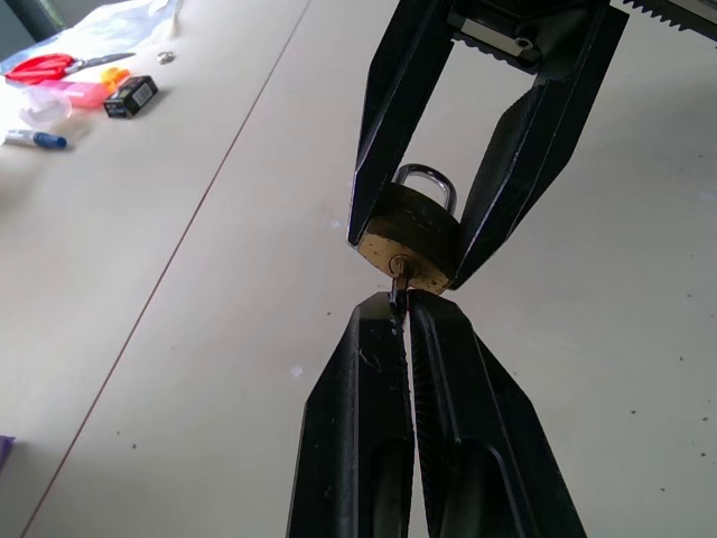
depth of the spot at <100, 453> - 190 millimeters
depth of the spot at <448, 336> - 73 millimeters
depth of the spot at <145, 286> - 245 millimeters
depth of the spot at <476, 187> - 107 millimeters
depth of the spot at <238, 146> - 318 millimeters
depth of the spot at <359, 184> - 99 millimeters
